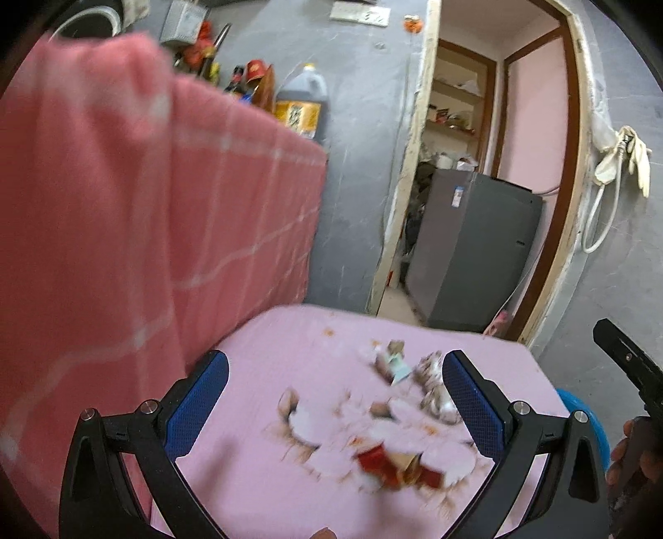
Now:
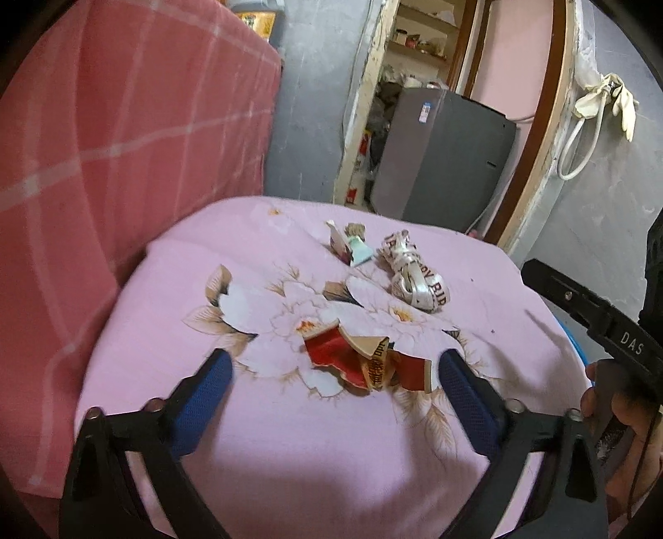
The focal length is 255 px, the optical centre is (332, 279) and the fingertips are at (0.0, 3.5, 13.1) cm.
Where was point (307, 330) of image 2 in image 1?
[357, 444]
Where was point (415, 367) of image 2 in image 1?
[436, 475]
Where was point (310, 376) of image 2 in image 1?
[359, 478]
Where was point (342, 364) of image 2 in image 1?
[383, 470]
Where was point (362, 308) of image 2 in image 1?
[399, 424]
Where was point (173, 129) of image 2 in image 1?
[240, 252]
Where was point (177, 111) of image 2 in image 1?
[244, 235]
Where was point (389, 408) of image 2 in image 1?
[414, 499]
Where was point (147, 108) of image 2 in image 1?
[221, 239]
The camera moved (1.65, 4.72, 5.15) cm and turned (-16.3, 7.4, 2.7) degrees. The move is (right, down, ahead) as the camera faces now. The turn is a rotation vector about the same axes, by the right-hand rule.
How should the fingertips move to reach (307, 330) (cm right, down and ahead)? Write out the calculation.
Match in image 1: (357, 444)
Lens distortion: too large to triangulate
Depth by eye ≈ 15.5 cm
Right of the camera = (x - centre x) · depth / focal length = (307 - 332) · 15.5 / 255 = -1.5 cm
Down from the camera = (y - centre y) · depth / focal length = (330 - 279) · 15.5 / 255 = 3.1 cm
From the fingertips = (right, down, depth) - fingertips = (-1.5, 3.1, 15.5) - (0.0, 3.5, 13.1) = (-1.5, -0.4, 2.4) cm
Between the fingers? no
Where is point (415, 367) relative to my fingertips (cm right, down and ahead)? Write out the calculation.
Match in image 1: (436, 475)
Lens distortion: too large to triangulate
Depth by eye ≈ 11.2 cm
Right of the camera ≈ 4.0 cm
Down from the camera ≈ 4.2 cm
From the fingertips = (right, down, depth) - fingertips = (4.0, 4.2, 11.2) - (0.0, 3.5, 13.1) = (4.0, 0.7, -1.9) cm
Between the fingers? maybe
